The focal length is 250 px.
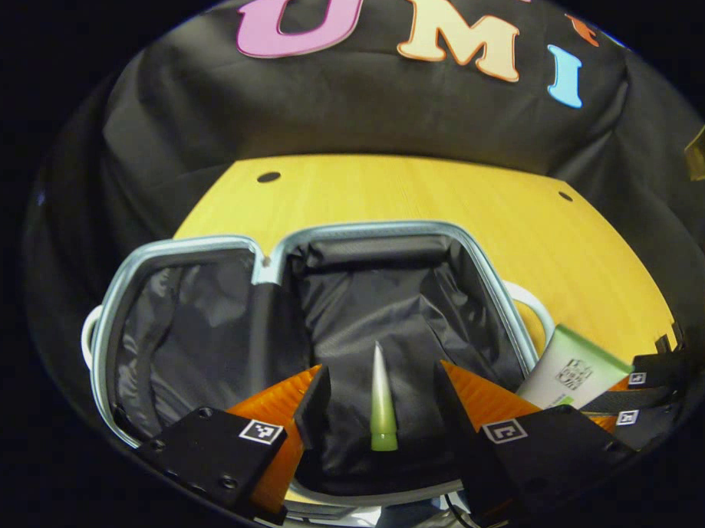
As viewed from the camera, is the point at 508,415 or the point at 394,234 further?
the point at 394,234

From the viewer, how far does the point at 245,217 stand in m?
0.41

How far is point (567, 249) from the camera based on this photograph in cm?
34.8

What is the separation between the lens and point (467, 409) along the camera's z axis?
78mm

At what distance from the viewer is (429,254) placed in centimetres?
27.7

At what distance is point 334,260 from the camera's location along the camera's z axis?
0.911ft

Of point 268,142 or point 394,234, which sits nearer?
point 394,234

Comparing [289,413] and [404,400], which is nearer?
[289,413]

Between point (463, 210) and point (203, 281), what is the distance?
0.44 m

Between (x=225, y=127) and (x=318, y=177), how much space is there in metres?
0.32

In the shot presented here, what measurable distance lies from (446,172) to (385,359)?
513 millimetres

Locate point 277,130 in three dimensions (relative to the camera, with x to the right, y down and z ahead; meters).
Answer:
(-0.198, -0.373, 0.508)

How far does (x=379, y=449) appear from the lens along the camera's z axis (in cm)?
14.2

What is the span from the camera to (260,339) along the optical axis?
17.3cm

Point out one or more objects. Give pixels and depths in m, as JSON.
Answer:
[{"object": "open black-lined suitcase", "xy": [384, 306], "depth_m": 0.259}]

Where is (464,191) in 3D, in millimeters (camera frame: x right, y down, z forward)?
(235, -177, 464)

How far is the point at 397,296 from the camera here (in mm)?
267

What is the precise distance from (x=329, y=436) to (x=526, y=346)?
0.19 meters
